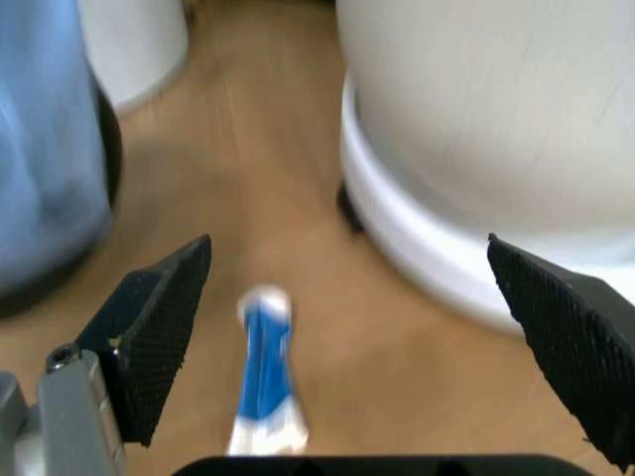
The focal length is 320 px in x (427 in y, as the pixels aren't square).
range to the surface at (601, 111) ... 17 cm.
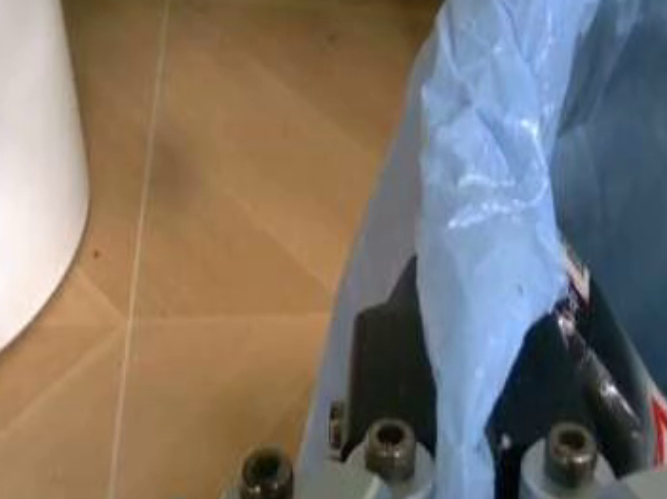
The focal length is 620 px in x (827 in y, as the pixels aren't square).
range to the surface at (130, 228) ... 60 cm.
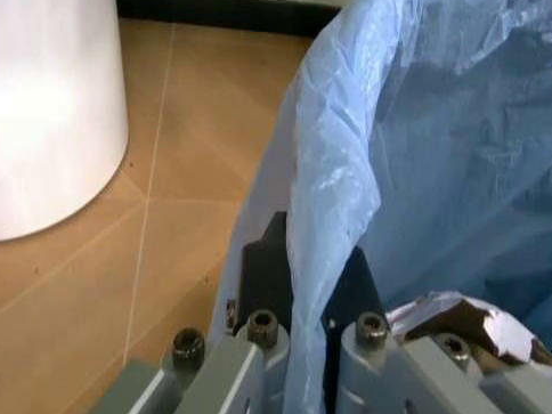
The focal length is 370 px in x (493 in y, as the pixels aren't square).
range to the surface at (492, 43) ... 15 cm.
